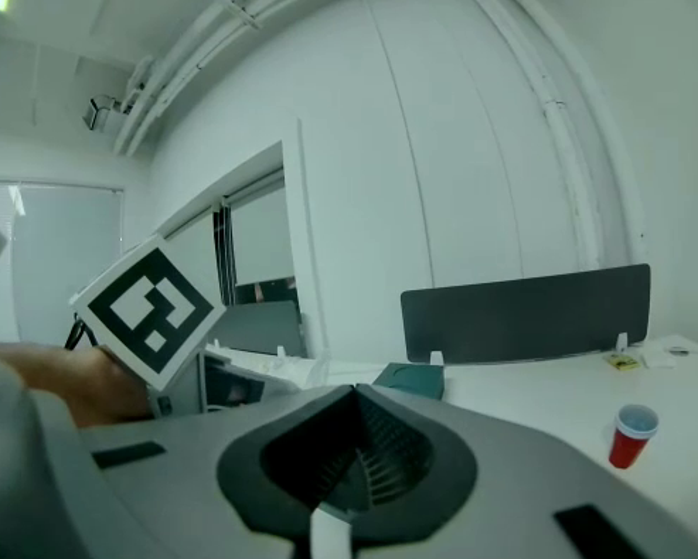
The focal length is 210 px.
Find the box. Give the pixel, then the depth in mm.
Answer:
(408, 378), 470 mm

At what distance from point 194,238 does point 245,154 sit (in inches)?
37.15

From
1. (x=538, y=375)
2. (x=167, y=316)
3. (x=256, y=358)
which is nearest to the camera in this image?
(x=167, y=316)

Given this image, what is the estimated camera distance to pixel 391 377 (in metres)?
0.486

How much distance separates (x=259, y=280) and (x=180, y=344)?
1.292 meters

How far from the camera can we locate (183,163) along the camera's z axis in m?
1.410

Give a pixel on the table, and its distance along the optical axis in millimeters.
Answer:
[531, 411], 316 millimeters

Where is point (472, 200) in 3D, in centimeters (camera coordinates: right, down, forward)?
(40.6, -26.6, 62.5)

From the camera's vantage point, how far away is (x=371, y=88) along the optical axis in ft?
2.380

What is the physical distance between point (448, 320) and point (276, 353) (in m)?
0.743

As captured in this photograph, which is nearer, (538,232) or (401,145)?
(538,232)

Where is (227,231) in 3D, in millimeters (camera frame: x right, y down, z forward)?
(-862, -341, 1396)

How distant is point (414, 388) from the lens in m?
0.420

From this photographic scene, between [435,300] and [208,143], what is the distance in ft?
5.690

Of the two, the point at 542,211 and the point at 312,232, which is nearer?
the point at 542,211

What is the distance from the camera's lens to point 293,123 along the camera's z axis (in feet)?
2.901

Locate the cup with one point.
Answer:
[634, 435]

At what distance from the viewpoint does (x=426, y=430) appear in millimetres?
56

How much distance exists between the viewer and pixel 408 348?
64.2 cm

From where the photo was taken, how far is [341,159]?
0.809m
